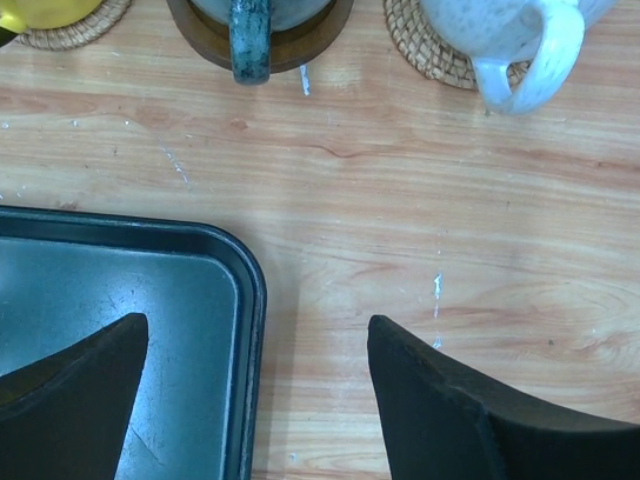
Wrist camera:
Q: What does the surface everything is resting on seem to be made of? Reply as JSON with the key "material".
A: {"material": "wood or wood-look laminate"}
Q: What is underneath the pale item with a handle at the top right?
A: A round woven mat is under it.
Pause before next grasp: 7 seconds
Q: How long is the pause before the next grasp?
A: 7 seconds
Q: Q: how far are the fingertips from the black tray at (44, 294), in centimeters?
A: About 16.0 cm.
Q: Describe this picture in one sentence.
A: Two dark gripper fingers reach over a wood-look tabletop with a dark tray at the left and cups or mugs on coasters along the top edge.
